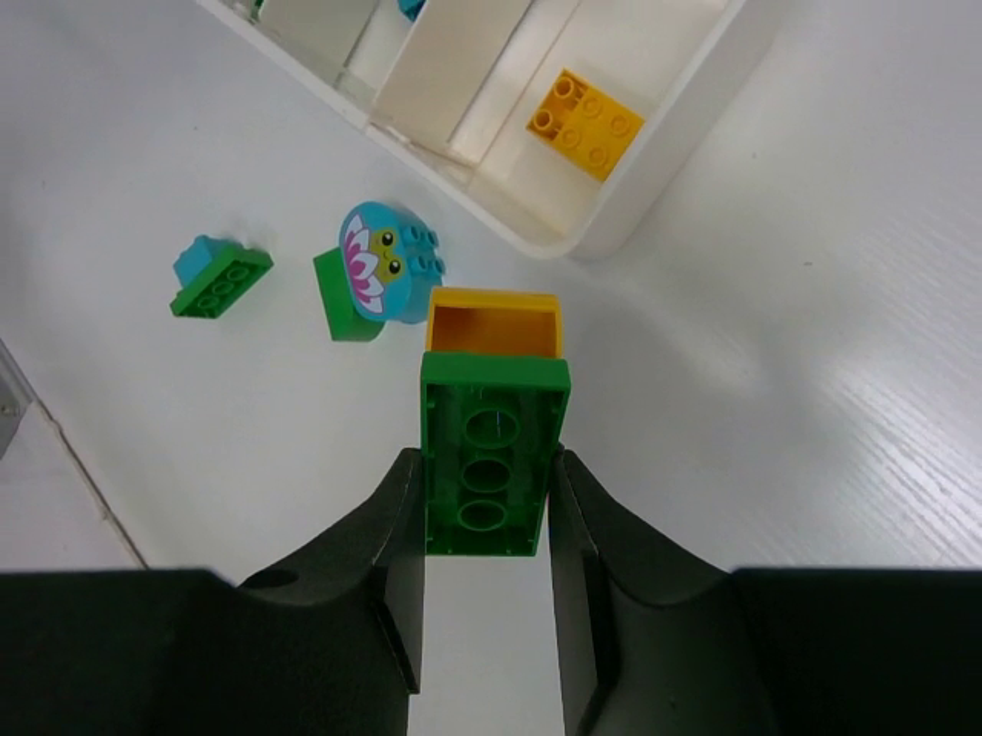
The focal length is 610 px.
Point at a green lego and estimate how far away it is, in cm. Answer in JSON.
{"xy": [493, 410], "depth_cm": 12.9}
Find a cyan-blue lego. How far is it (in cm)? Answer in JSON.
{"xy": [393, 267], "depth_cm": 30.6}
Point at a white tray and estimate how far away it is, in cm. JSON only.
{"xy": [445, 88], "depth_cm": 28.7}
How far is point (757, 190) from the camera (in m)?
0.262
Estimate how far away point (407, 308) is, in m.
0.309
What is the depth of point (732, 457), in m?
0.270
